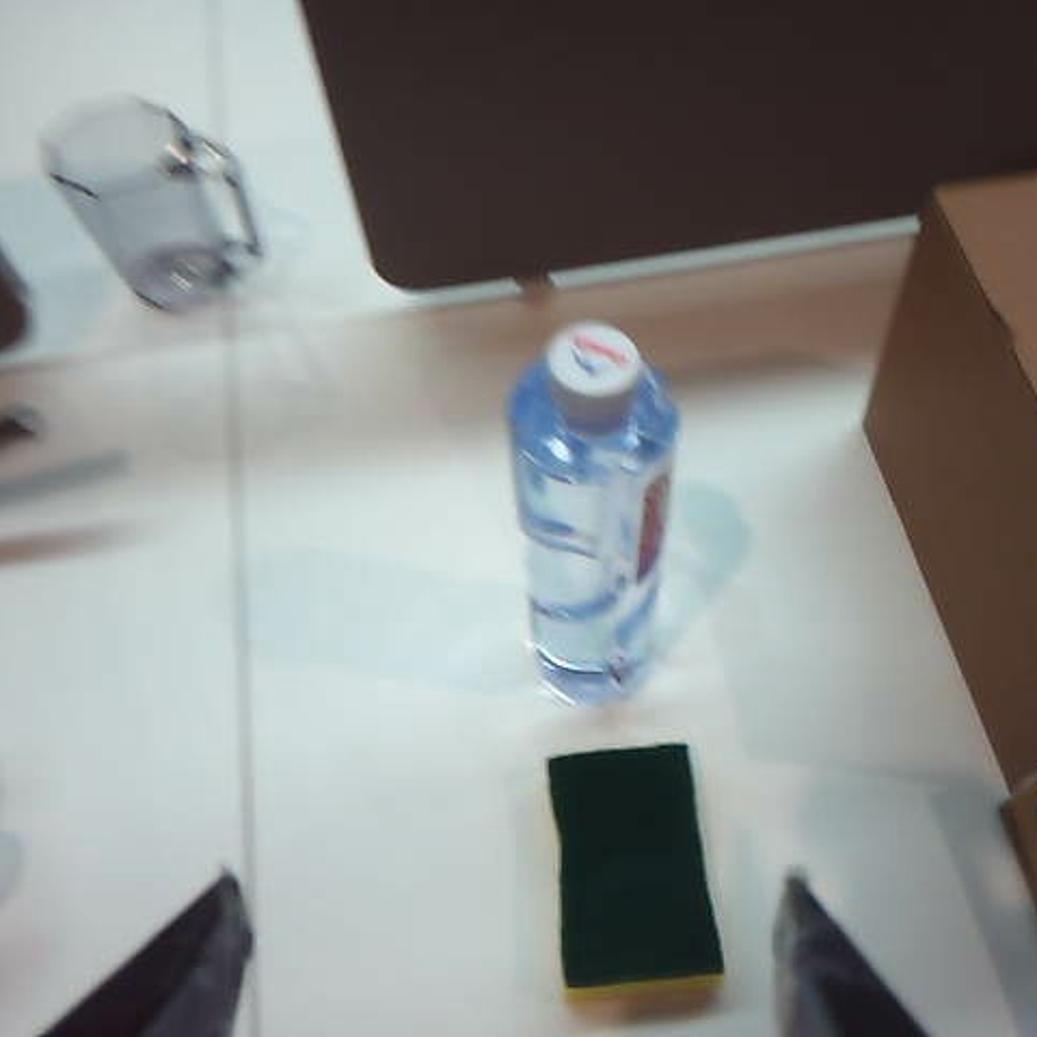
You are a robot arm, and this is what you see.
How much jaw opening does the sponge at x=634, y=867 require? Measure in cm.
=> Probably around 6.8 cm.
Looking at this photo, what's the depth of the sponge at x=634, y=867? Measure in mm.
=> Approximately 447 mm.
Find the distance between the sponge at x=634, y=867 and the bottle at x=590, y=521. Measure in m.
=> Around 0.179 m.
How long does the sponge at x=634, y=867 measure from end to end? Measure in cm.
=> Around 10.4 cm long.
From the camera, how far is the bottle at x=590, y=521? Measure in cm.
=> That's 36.4 cm.
